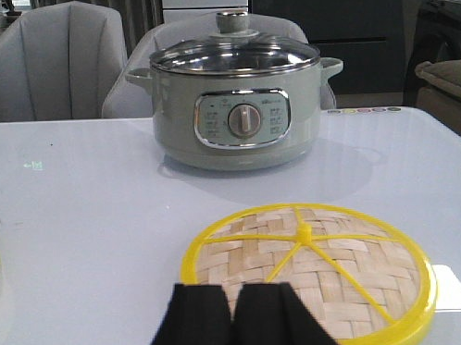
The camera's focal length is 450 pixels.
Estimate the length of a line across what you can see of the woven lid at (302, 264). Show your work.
True size ~ 21.4 cm
Endpoints: (210, 226), (430, 317)
Size in the image = sqrt((430 - 210)**2 + (317 - 226)**2) = 238 px
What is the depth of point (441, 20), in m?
1.891
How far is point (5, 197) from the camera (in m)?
0.589
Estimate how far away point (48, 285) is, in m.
0.420
